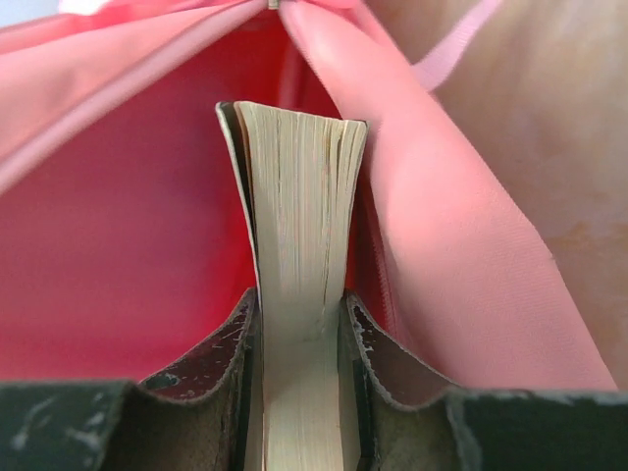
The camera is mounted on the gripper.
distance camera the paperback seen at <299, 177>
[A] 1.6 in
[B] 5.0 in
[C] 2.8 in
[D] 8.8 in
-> B
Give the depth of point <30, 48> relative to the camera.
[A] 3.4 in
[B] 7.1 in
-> B
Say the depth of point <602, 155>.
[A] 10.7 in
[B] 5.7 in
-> B
